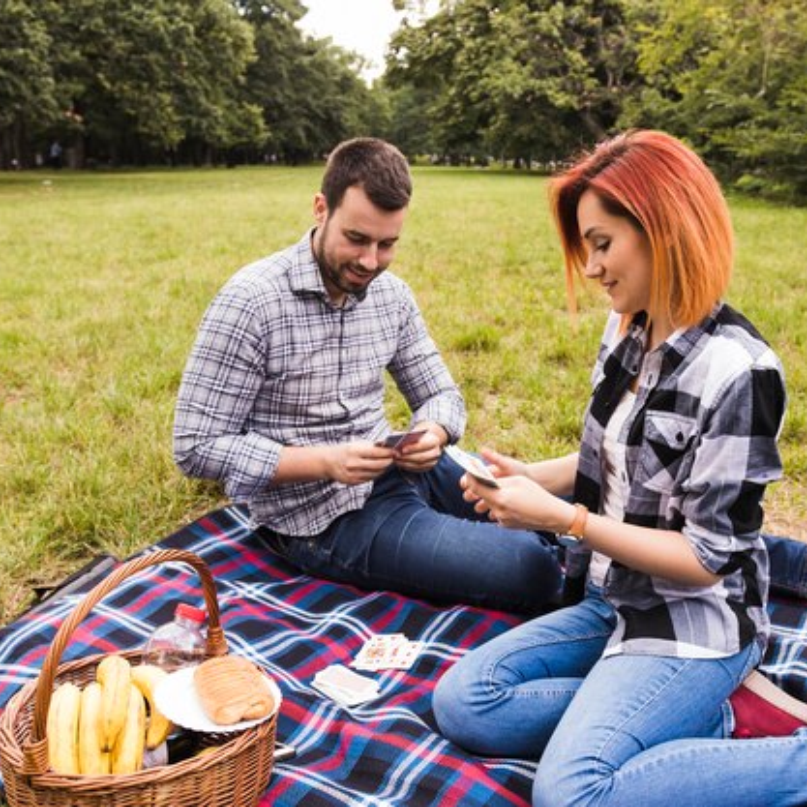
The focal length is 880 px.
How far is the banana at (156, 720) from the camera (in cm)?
219.5
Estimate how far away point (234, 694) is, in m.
2.15
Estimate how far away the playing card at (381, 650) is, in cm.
296.5
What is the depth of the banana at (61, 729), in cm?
199.2
